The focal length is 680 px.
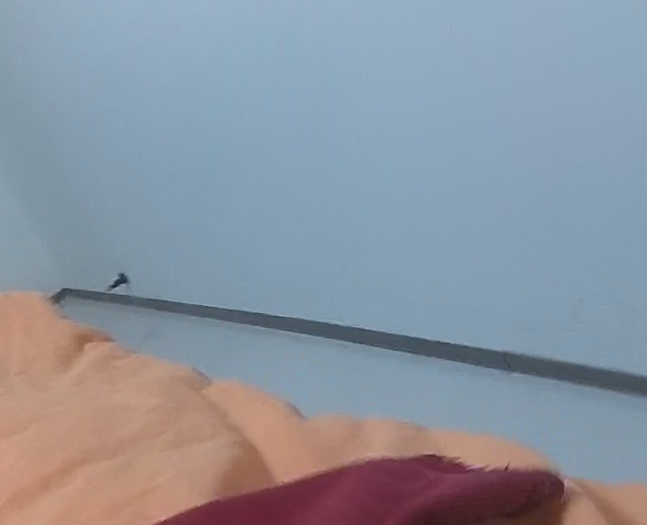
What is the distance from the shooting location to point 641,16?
0.907 meters

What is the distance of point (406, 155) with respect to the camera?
1.299 metres

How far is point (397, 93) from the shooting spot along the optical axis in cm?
123.0

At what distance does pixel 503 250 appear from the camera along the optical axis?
1.272m

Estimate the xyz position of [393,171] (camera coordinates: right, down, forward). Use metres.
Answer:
(0.135, -0.182, 1.339)

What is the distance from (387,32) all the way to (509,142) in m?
0.292

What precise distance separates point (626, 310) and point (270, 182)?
0.821 metres

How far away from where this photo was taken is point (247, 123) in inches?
58.44

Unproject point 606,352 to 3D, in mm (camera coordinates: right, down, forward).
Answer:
(567, 169, 1277)

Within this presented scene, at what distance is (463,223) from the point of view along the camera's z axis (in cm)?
130.1

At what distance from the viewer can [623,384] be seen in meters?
1.289

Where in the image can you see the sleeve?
(420,494)

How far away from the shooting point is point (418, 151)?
1.274 meters
